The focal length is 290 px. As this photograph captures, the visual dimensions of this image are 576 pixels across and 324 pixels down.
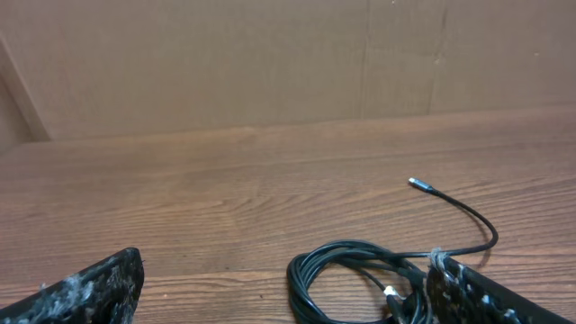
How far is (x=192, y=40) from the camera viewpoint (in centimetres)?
52.7

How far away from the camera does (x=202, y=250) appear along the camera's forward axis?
32.5 centimetres

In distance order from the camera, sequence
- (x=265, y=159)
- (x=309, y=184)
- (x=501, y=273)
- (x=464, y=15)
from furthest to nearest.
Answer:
(x=464, y=15) → (x=265, y=159) → (x=309, y=184) → (x=501, y=273)

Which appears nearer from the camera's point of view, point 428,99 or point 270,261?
point 270,261

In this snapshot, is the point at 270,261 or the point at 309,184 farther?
the point at 309,184

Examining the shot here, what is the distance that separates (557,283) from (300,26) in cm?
49.4

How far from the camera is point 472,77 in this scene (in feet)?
1.915

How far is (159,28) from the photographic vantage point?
51.5 centimetres

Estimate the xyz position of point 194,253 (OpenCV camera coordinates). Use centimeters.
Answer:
(-10.4, 10.0, 32.3)

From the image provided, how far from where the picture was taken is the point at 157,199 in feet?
1.364

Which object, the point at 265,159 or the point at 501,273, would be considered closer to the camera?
the point at 501,273

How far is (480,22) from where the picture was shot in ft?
1.757

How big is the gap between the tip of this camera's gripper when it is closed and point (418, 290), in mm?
202

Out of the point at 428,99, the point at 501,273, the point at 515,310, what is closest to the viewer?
the point at 515,310

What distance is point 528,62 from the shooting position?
575mm

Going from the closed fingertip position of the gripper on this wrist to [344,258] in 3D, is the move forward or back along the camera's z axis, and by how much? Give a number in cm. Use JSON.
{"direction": "forward", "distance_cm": 20.2}

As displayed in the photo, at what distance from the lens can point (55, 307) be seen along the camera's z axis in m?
0.061

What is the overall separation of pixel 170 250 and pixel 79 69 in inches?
17.18

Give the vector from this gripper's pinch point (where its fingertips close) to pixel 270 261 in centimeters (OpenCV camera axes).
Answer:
(-1.9, 6.9, 21.1)

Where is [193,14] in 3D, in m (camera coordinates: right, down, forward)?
(-0.166, -0.259, 0.507)

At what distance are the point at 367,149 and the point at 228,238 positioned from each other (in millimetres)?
281

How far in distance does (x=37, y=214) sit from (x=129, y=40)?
0.323 m

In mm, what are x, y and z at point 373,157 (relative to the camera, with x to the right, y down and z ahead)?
(137, -8, 472)

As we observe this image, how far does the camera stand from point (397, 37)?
1.775 ft

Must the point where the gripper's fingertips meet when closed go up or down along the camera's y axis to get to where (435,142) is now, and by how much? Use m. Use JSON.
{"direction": "up", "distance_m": 0.069}

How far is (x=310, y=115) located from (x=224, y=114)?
0.178 m

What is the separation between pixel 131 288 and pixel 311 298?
0.687 ft
